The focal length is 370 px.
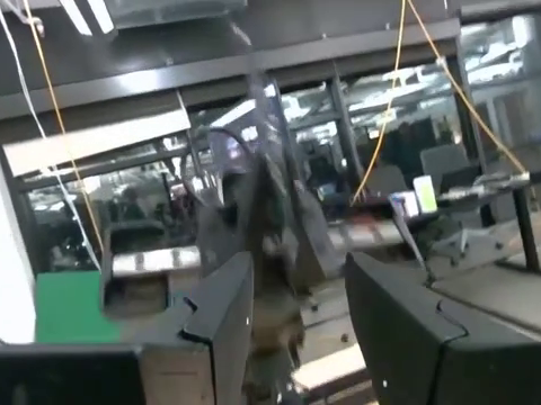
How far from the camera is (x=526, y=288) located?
2.679 meters

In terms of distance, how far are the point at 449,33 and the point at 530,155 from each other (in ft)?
5.534

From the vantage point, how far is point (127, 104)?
3.144m

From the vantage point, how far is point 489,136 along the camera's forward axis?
3.986 m

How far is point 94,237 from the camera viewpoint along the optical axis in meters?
3.183

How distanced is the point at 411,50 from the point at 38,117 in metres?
3.557

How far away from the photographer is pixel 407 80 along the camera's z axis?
3779 mm

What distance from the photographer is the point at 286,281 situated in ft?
0.633

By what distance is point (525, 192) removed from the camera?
9.498 feet

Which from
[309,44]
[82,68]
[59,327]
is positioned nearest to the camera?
[59,327]

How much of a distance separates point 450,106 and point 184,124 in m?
2.783

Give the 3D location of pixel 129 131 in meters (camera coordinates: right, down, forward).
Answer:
(-1.226, -0.620, 3.166)

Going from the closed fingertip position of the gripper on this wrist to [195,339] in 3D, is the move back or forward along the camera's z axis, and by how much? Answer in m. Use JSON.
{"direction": "back", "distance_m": 0.051}

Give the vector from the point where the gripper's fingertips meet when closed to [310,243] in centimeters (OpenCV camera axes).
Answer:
(0.9, 0.1, 6.8)

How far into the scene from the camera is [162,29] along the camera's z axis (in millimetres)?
3145

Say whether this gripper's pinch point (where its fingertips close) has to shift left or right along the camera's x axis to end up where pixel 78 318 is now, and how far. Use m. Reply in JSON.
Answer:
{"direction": "left", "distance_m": 1.483}

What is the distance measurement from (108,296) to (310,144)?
349.3 centimetres

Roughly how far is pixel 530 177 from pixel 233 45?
103.06 inches

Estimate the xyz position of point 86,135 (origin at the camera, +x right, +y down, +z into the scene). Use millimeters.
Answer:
(-1563, -568, 3090)

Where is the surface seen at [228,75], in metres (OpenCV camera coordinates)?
(-0.379, -1.138, 3.288)

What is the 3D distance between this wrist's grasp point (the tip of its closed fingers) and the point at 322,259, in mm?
78

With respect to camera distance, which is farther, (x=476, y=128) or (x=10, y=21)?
(x=476, y=128)

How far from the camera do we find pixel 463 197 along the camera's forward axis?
258.7 cm

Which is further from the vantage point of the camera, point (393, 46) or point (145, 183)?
point (393, 46)

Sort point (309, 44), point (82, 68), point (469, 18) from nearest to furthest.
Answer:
point (82, 68), point (309, 44), point (469, 18)

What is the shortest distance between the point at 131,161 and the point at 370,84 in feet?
7.969

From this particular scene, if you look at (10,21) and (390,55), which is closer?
(10,21)
